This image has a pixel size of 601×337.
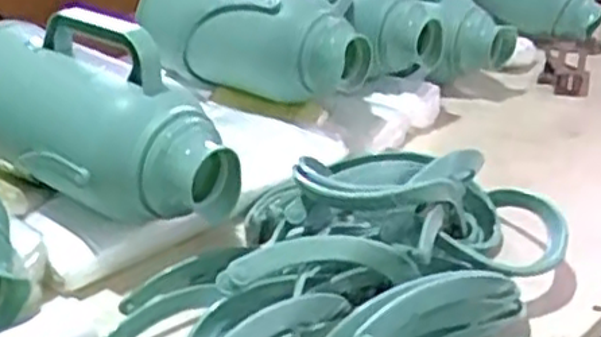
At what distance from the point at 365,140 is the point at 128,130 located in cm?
44.7

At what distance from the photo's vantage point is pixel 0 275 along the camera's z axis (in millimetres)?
658

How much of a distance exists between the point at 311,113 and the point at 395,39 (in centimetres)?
17.8

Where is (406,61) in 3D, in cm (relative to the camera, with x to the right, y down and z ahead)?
(15.1, -15.4, 119.1)

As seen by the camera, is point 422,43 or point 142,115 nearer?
point 142,115

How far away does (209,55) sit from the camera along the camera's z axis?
1156 millimetres

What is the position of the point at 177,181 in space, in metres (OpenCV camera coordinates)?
(-0.116, 0.012, 0.769)

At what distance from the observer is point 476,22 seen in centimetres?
120.4

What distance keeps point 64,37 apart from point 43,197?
17.2cm

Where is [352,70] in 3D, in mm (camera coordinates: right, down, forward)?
(67, -127, 1076)

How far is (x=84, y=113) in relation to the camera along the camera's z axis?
0.818 m

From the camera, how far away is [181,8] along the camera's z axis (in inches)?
45.04

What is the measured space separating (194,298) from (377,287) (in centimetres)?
17.3

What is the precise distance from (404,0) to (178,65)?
0.338 meters

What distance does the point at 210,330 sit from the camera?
0.711 meters

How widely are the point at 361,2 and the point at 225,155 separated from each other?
44.6 cm

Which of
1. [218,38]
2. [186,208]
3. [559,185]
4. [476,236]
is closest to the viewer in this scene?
[186,208]

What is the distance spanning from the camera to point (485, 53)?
1249 mm

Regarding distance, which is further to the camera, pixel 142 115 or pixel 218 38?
pixel 218 38

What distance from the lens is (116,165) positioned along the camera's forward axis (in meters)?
0.801

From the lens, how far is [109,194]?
788 mm

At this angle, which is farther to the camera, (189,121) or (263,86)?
(263,86)

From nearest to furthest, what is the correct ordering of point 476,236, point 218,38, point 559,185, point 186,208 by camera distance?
point 186,208 → point 476,236 → point 218,38 → point 559,185
